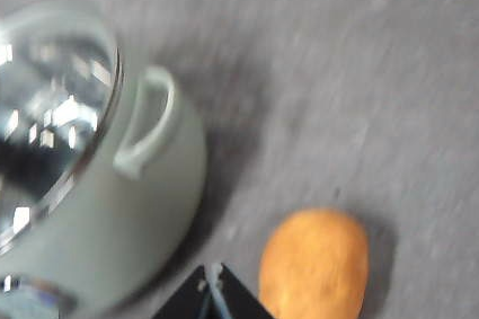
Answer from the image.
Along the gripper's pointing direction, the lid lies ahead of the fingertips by 32.7 centimetres.
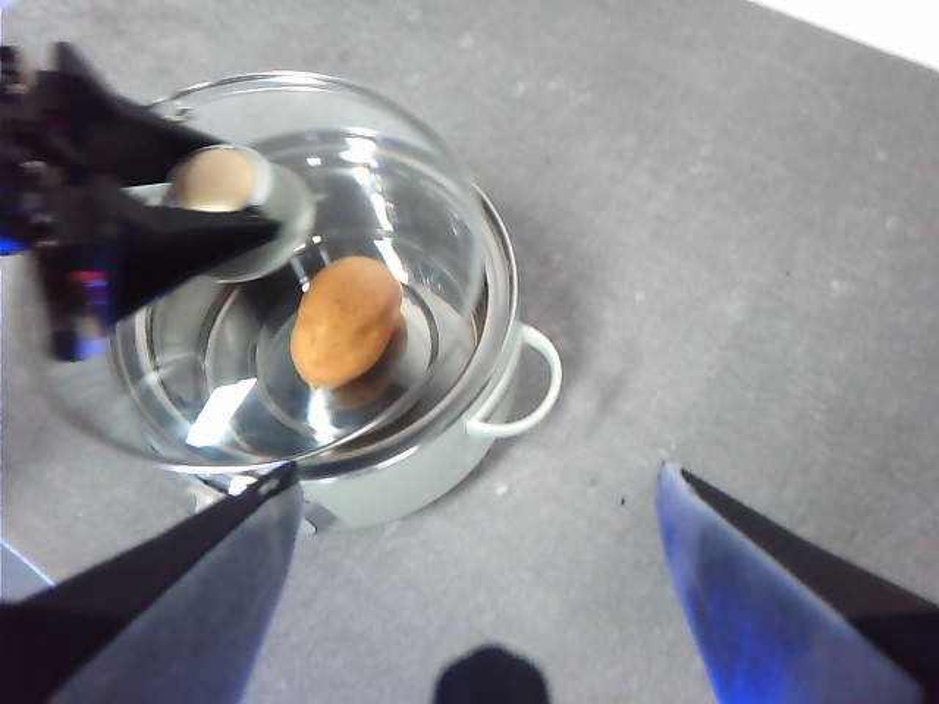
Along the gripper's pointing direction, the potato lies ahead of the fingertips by 28.1 centimetres.
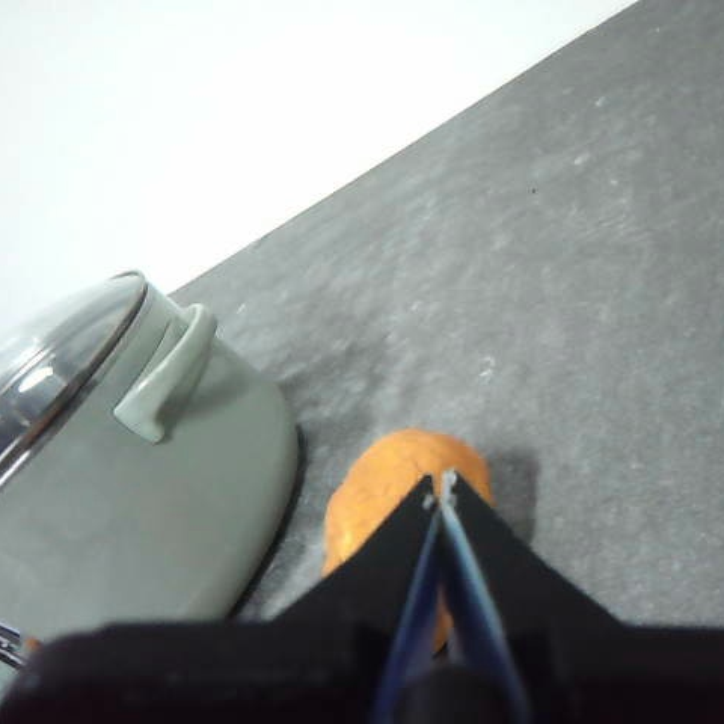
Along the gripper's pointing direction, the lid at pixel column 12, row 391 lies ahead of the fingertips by 18.0 centimetres.
